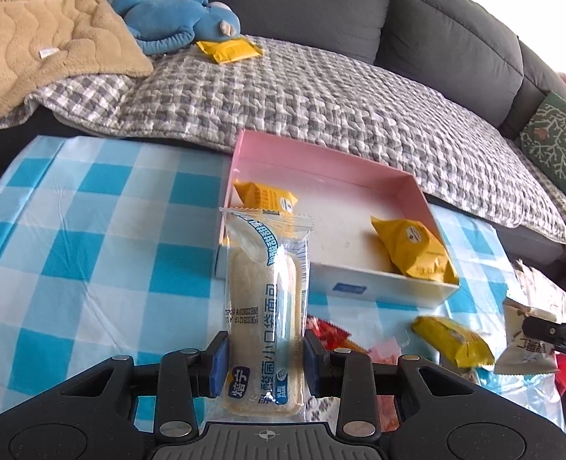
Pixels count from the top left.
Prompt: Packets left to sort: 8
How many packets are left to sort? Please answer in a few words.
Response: 8 packets

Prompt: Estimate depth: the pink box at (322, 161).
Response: 16.1 inches

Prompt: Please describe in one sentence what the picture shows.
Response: A black gripper holds a clear plastic package of a pale food item above a table with a blue checked cloth, where a pink and white box and several colourful snack packets lie in front of a sofa.

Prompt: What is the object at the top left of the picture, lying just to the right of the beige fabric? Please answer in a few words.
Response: A blue plush toy

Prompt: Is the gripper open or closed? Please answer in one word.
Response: Closed

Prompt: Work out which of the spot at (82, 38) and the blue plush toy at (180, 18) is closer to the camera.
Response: the spot at (82, 38)

